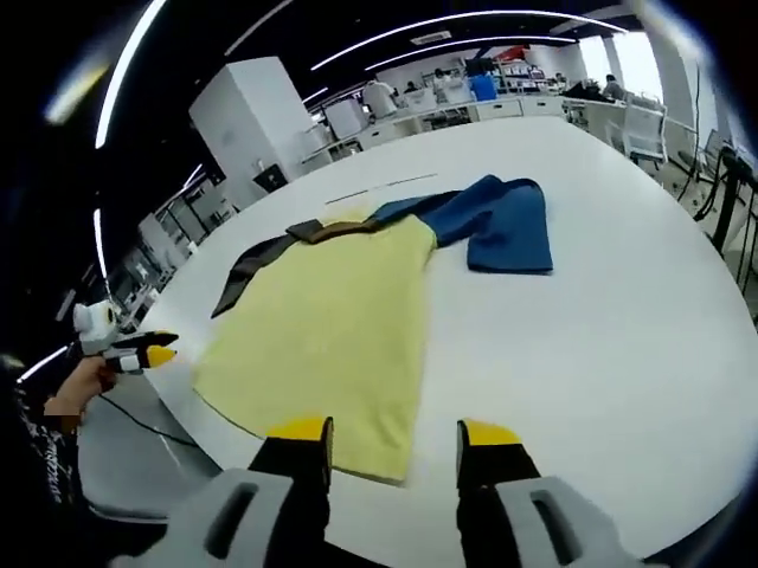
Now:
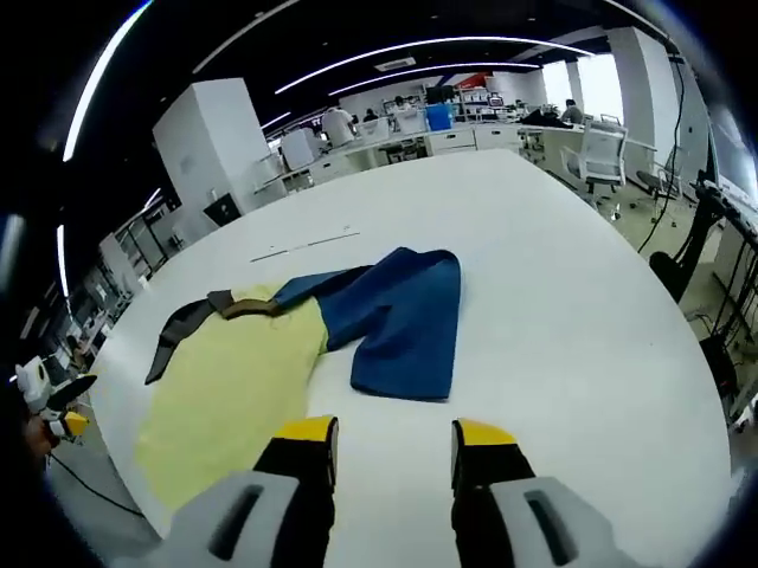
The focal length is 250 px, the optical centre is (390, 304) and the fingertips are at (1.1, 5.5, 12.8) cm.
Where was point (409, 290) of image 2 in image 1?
[501, 205]
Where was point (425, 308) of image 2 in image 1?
[519, 215]
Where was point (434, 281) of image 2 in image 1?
[521, 199]
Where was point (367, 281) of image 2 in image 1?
[461, 200]
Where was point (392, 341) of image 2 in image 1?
[498, 235]
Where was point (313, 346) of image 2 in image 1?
[423, 245]
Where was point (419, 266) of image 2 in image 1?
[507, 189]
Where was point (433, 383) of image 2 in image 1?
[539, 261]
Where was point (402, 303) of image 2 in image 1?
[499, 211]
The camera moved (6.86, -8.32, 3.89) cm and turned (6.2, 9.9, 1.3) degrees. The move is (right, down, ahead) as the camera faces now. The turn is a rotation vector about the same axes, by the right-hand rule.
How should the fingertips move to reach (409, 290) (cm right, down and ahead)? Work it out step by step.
Match in image 1: (501, 205)
Lens distortion: too large to triangulate
Depth: about 26.5 cm
Right of the camera = (x - centre x) * depth / focal length = (409 - 390) * 26.5 / 250 = 2.0 cm
Down from the camera = (y - centre y) * depth / focal length = (290 - 304) * 26.5 / 250 = -1.5 cm
Offset = (right, down, depth) - fingertips = (2.0, -1.5, 26.5) - (1.1, 5.5, 12.8) = (0.9, -7.0, 13.7) cm
Between the fingers? no
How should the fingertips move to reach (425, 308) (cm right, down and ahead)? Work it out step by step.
Match in image 1: (519, 215)
Lens distortion: too large to triangulate
Depth: about 24.4 cm
Right of the camera = (x - centre x) * depth / focal length = (425 - 390) * 24.4 / 250 = 3.4 cm
Down from the camera = (y - centre y) * depth / focal length = (308 - 304) * 24.4 / 250 = 0.4 cm
Offset = (right, down, depth) - fingertips = (3.4, 0.4, 24.4) - (1.1, 5.5, 12.8) = (2.3, -5.1, 11.6) cm
Between the fingers? no
